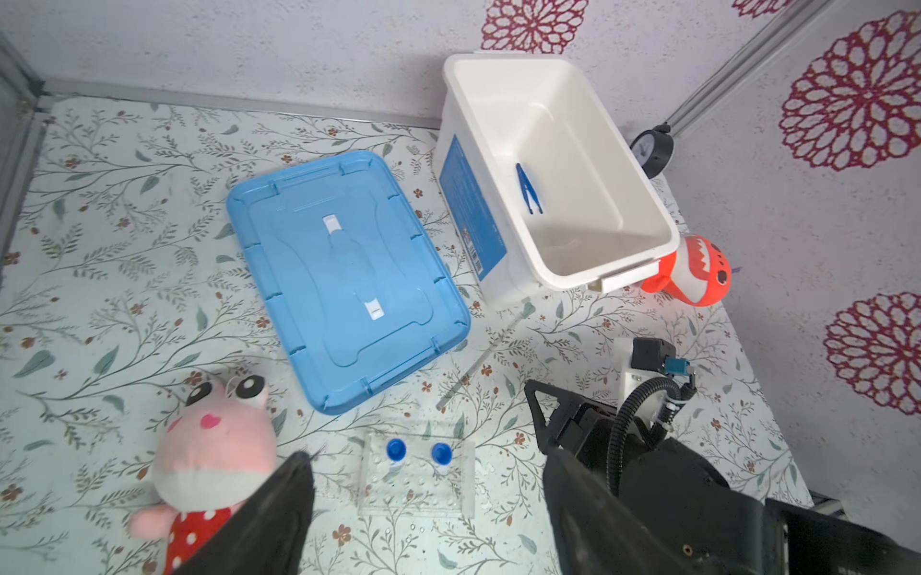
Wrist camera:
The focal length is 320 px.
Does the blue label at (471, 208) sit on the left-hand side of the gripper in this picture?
no
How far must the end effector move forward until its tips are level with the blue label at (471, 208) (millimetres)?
Approx. 397 mm.
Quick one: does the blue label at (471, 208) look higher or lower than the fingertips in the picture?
Higher.
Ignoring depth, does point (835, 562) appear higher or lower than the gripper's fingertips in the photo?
Lower.
